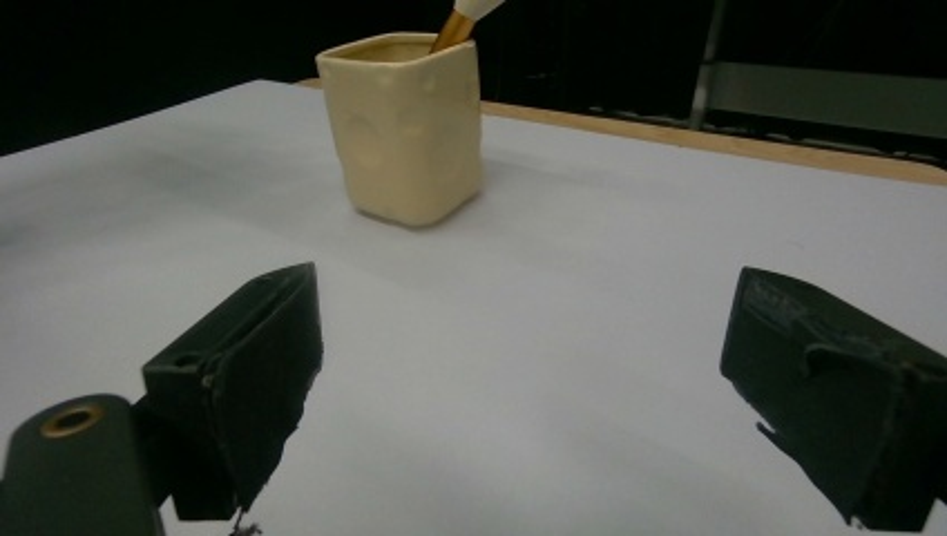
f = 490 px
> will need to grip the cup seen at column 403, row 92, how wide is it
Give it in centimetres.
10
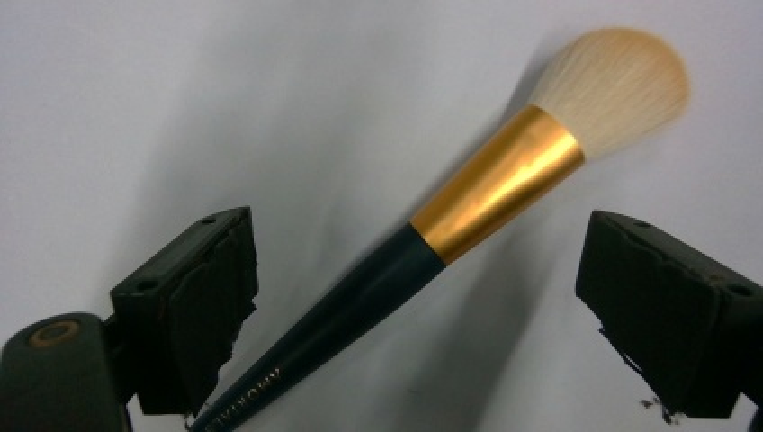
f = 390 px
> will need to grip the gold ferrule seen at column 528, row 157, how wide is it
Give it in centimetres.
2
